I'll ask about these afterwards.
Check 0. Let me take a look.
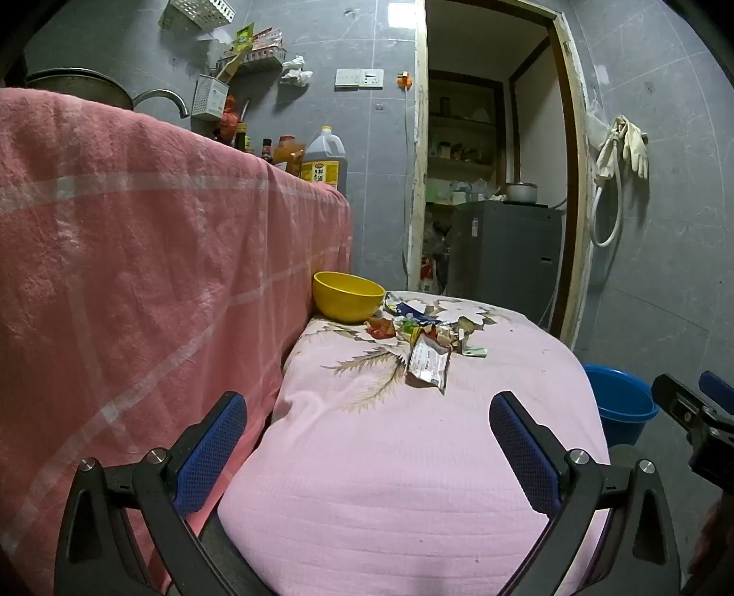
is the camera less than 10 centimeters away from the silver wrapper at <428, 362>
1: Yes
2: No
2
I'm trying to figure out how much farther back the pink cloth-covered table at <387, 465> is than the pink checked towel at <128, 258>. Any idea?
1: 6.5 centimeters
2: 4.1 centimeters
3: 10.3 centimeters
3
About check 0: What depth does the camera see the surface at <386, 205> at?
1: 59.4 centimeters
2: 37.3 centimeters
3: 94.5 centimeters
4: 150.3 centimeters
3
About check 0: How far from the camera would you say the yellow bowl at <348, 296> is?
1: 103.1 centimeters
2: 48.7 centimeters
2
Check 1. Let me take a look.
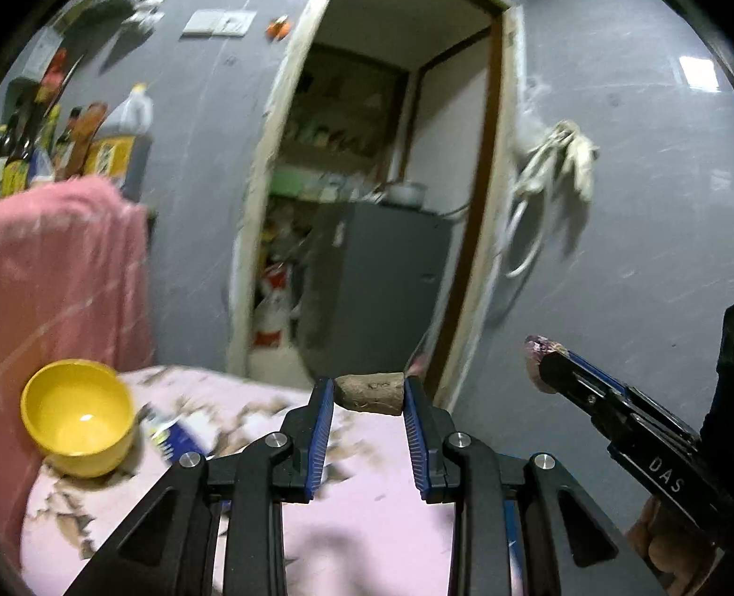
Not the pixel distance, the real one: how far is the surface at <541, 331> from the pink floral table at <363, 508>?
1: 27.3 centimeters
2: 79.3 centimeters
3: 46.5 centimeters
2
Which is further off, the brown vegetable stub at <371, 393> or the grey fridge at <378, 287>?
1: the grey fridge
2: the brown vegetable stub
1
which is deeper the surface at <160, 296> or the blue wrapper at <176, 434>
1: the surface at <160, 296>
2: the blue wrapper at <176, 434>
1
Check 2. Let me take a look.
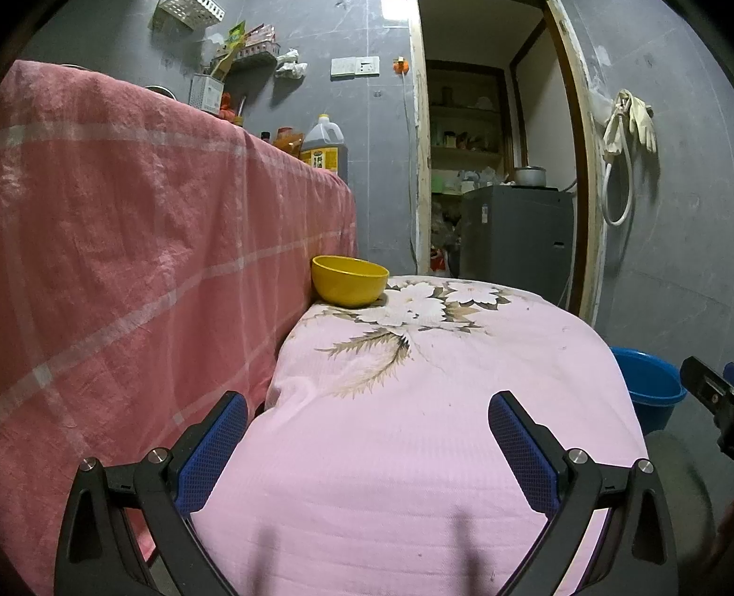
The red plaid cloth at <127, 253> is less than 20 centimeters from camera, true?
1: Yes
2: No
1
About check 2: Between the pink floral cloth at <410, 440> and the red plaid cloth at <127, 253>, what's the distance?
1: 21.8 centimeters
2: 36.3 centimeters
1
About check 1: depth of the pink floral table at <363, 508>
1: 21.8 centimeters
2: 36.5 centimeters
1
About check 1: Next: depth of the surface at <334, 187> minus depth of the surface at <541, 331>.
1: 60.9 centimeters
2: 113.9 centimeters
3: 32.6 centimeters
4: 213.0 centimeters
2
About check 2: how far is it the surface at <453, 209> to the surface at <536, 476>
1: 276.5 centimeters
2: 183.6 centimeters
2
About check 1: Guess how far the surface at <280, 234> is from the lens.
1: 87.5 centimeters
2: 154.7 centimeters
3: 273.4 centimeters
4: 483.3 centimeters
2
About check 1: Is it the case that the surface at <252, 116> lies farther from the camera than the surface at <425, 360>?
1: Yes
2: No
2
